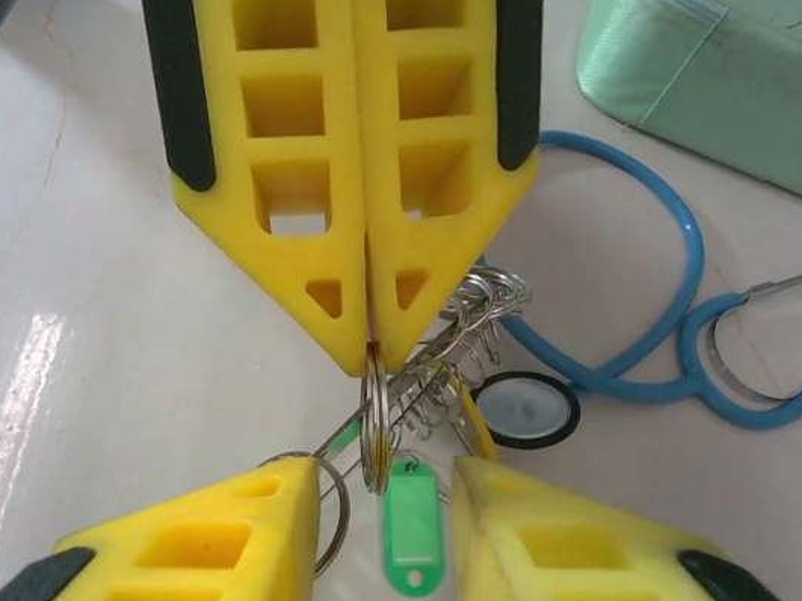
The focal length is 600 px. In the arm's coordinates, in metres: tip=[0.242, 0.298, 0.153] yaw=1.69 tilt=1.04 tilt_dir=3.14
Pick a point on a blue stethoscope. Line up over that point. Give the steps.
Blue stethoscope: pixel (680, 320)
Where the gripper would land: (298, 573)
Offset right in the picture: about 0.183 m
Offset up in the picture: about 0.120 m
Picture right, in the arm's axes = (cos(yaw), sin(yaw)) = (cos(1.69), sin(1.69)) = (-0.119, 0.993)
Picture up, in the arm's axes = (-sin(yaw), cos(yaw)) = (-0.993, -0.119)
Move = offset right * picture right + offset up * picture up = 0.183 * (-0.119, 0.993) + 0.120 * (-0.993, -0.119) = (-0.141, 0.167) m
Goal = tip + move = (0.242, 0.298) + (-0.141, 0.167) = (0.101, 0.465) m
Distance to move = sqrt((-0.141)^2 + 0.167^2) = 0.219 m
Lined up already (within 0.02 m)? 0.219 >= 0.02, so no
